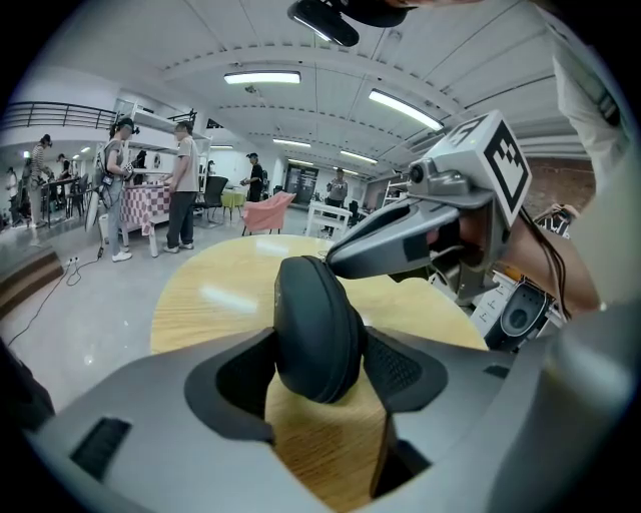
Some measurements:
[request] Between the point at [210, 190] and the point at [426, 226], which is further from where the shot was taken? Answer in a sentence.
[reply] Of the point at [426, 226] and the point at [210, 190], the camera is farther from the point at [210, 190].
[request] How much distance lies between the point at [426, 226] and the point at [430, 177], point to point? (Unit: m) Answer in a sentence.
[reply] The distance separating the point at [426, 226] and the point at [430, 177] is roughly 0.06 meters.
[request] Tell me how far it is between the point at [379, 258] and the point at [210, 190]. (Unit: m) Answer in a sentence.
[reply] The Euclidean distance from the point at [379, 258] to the point at [210, 190] measures 3.16 meters.
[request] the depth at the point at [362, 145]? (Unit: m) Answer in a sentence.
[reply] In this image, the depth of the point at [362, 145] is roughly 4.08 meters.
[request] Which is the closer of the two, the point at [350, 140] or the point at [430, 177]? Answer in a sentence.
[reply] Of the point at [350, 140] and the point at [430, 177], the camera is closer to the point at [430, 177].
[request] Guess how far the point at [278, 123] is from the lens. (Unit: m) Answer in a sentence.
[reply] The photo places the point at [278, 123] at a depth of 3.54 meters.
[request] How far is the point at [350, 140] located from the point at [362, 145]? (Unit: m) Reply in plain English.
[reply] Straight-line distance, the point at [350, 140] to the point at [362, 145]: 0.43 meters.
